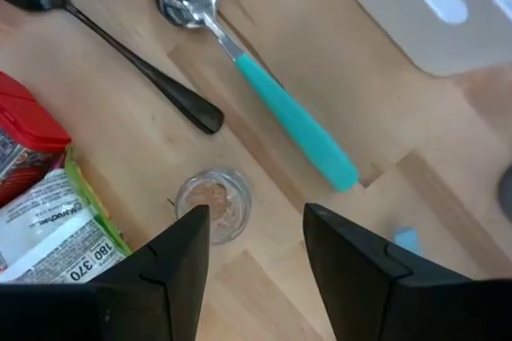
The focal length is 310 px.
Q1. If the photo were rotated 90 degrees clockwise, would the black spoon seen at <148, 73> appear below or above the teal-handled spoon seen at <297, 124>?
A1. Above

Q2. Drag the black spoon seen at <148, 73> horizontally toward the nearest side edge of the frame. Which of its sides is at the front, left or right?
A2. Left

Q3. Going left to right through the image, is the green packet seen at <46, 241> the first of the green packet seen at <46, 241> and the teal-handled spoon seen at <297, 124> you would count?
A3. Yes

